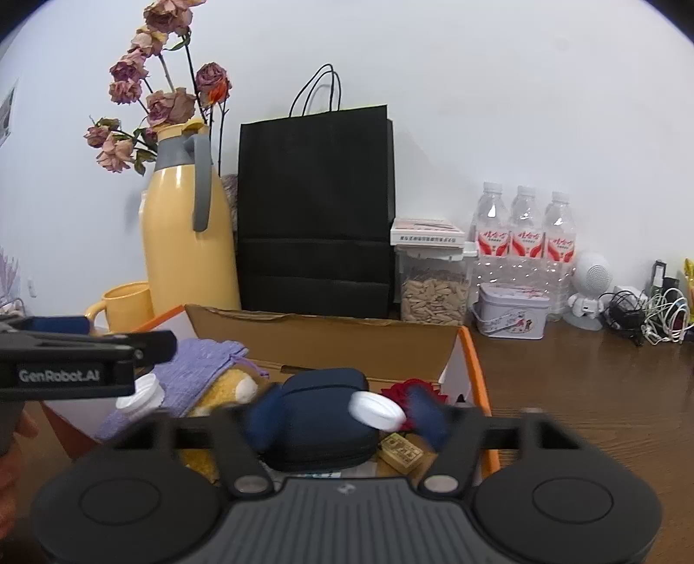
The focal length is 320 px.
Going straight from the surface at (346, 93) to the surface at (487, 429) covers 23.1in.
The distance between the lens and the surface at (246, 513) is 1.8in.
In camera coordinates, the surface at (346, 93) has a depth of 19.0in.
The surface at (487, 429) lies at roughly 3.1in from the camera.
